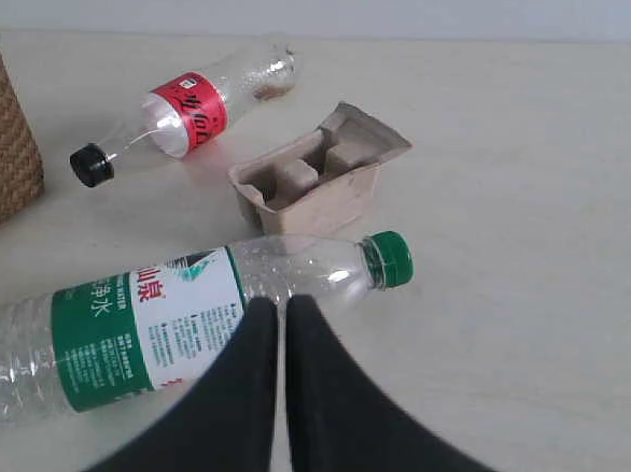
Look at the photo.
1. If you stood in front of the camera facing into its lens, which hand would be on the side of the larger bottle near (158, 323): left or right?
right
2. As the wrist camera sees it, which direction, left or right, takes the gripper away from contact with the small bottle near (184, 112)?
right
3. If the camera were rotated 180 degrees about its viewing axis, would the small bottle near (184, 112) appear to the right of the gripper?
yes
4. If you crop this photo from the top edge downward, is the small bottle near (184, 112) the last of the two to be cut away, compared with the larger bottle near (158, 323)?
no
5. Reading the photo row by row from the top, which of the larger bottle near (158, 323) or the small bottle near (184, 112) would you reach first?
the small bottle
